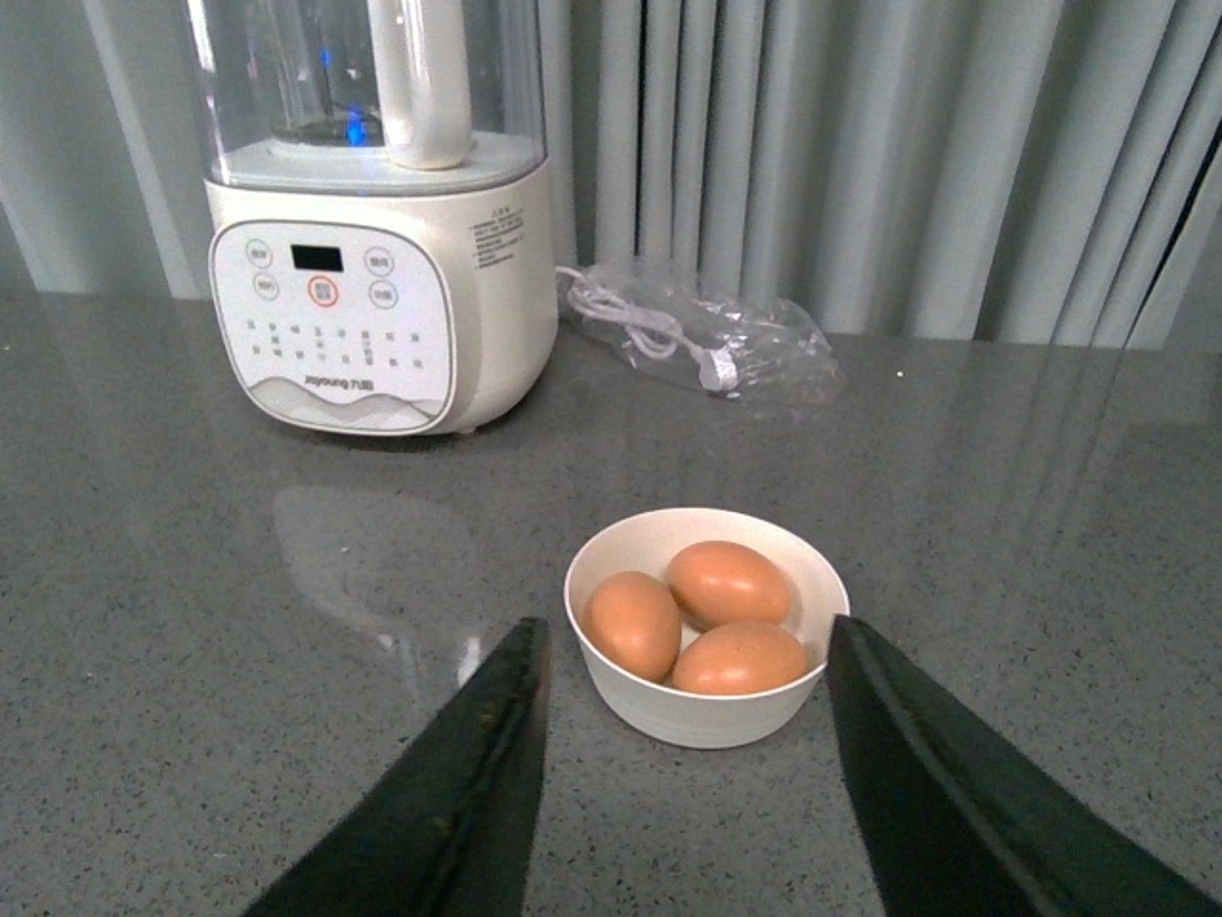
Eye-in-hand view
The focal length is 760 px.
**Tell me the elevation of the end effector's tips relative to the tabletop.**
The fingertips are 185mm off the tabletop.

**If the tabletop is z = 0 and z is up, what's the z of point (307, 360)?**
Relative to the tabletop, the height of point (307, 360) is 71mm.

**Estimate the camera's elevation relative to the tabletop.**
The camera is 256mm above the tabletop.

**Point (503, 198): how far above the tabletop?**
Measured up from the tabletop, point (503, 198) is at 160mm.

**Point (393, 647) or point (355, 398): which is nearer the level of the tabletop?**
Of point (393, 647) and point (355, 398), point (393, 647) is lower.

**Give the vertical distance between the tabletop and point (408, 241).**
Measured up from the tabletop, point (408, 241) is at 146mm.

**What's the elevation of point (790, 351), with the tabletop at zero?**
Point (790, 351) is 37mm above the tabletop.

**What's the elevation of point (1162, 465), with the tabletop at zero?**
Measured up from the tabletop, point (1162, 465) is at 0mm.

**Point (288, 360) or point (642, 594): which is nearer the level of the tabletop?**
Of point (288, 360) and point (642, 594), point (642, 594) is lower.

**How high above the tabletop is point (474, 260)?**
Measured up from the tabletop, point (474, 260) is at 130mm.

